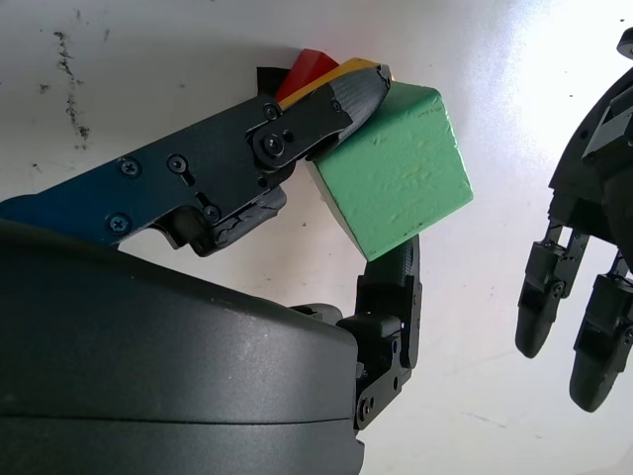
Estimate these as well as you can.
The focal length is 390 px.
### What's the distance to pixel (x=476, y=294) from the camera position? Roughly is fine. Don't use digits.
thirty-eight centimetres

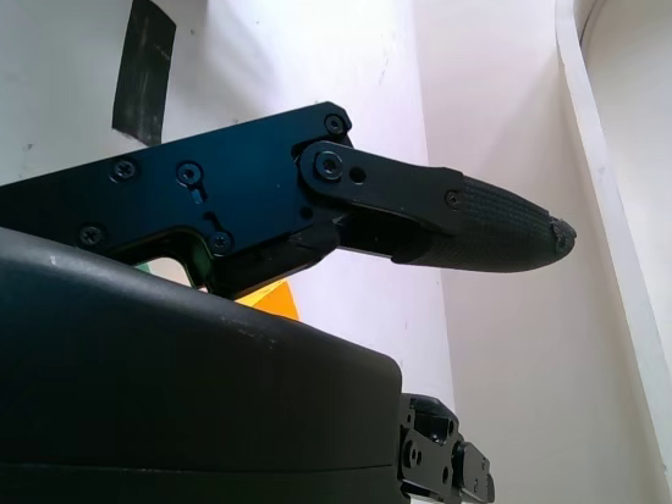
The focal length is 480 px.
### What's the distance to pixel (x=164, y=226) from the camera position? Roughly is fine. Don't use digits.
eight centimetres

